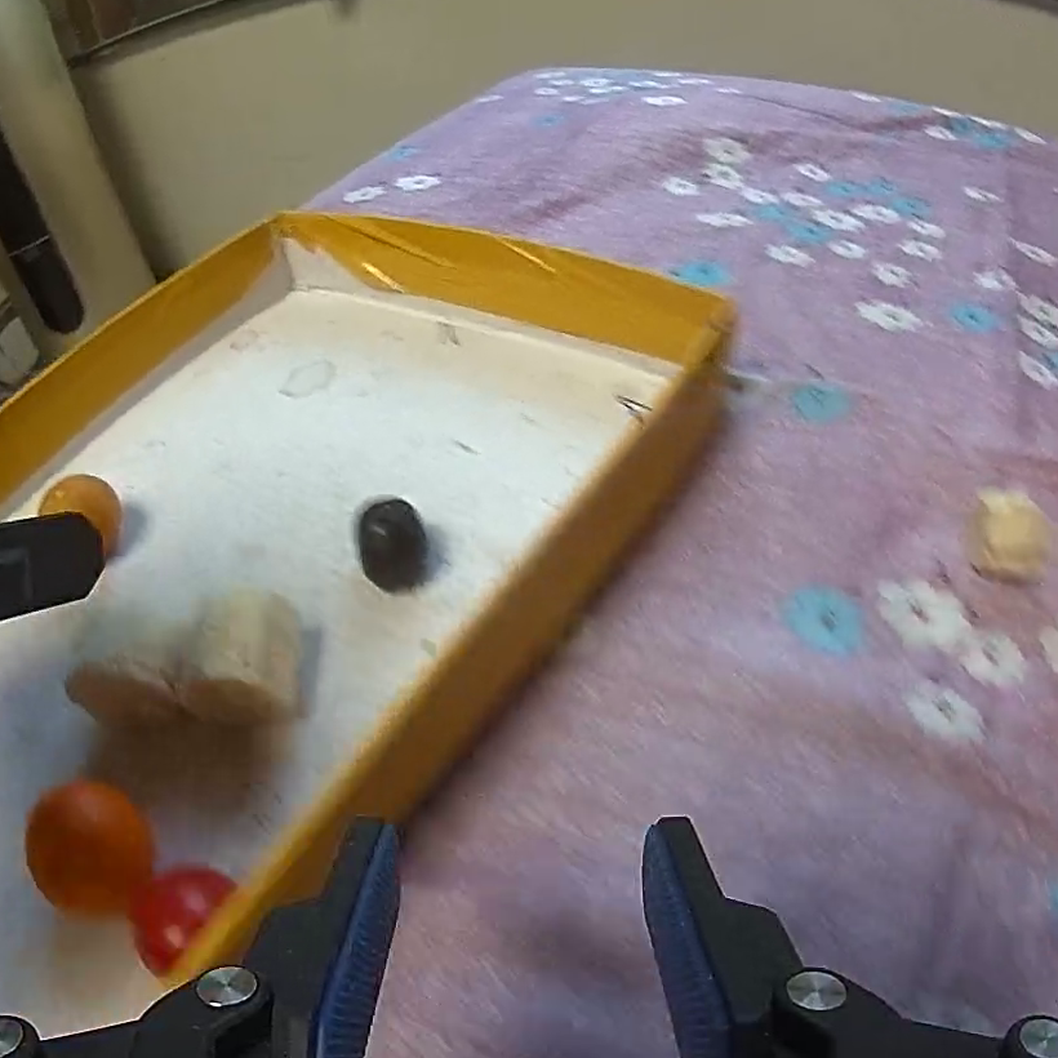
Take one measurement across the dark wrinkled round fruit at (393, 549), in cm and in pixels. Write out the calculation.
Actual span ≈ 2.7 cm
Edge pixels: (384, 500), (402, 591)
Span in pixels = √((402 - 384)² + (591 - 500)²) = 93 px
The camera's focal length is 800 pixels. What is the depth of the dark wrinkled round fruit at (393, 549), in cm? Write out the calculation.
Distance = focal length × actual span / span in pixels = 800 × 2.7 / 93 = 23.2 cm
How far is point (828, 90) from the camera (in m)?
0.459
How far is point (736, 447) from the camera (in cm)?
24.8
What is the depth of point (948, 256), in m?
0.311
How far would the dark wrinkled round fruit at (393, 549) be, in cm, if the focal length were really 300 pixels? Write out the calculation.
Distance = focal length × actual span / span in pixels = 300 × 2.7 / 93 = 8.7 cm
